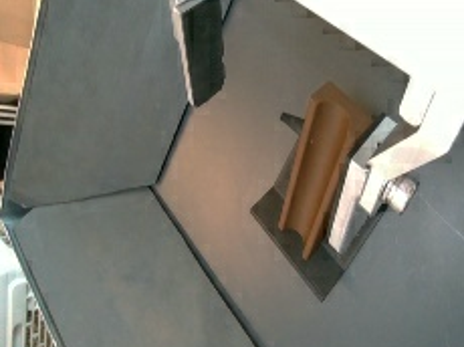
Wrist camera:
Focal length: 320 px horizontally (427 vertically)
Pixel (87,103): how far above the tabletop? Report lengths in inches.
approx. 3.6 inches

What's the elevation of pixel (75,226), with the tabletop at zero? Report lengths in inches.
approx. 3.5 inches

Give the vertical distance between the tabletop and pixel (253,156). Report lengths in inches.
approx. 0.0 inches

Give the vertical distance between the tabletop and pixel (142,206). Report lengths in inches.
approx. 0.8 inches

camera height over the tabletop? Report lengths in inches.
approx. 14.6 inches

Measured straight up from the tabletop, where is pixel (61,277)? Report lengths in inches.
approx. 4.8 inches

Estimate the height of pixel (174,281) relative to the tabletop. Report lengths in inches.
approx. 1.4 inches

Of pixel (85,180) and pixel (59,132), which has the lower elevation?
pixel (85,180)

